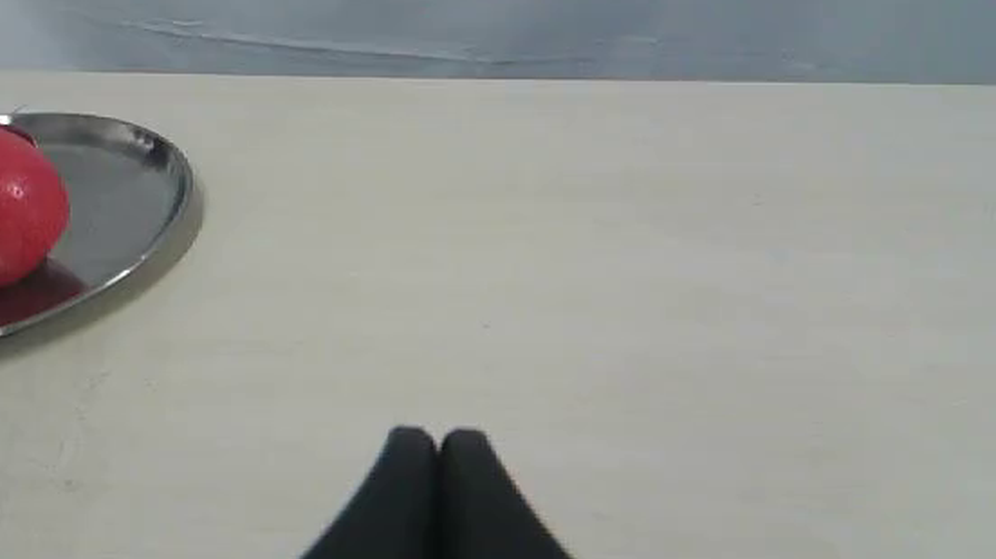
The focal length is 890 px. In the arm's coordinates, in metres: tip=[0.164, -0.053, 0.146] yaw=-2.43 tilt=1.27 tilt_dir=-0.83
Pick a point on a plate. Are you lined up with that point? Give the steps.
Plate: at (132, 244)
Going straight down, the gripper lands: below the picture
Gap right in the picture ~ -0.167 m
Gap up in the picture ~ 0.322 m
Picture right, in the arm's axes = (cos(yaw), sin(yaw)) = (cos(-2.43), sin(-2.43)) = (-0.757, -0.653)
Picture up, in the arm's axes = (-sin(yaw), cos(yaw)) = (0.653, -0.757)
Move = gap right * picture right + gap up * picture up = -0.167 * (-0.757, -0.653) + 0.322 * (0.653, -0.757) = (0.337, -0.135) m
Goal = tip + move = (0.164, -0.053) + (0.337, -0.135) = (0.501, -0.188) m
Distance to move = sqrt(0.337**2 + (-0.135)**2) = 0.363 m
Lined up (within 0.02 m)? 0.363 >= 0.02, so no
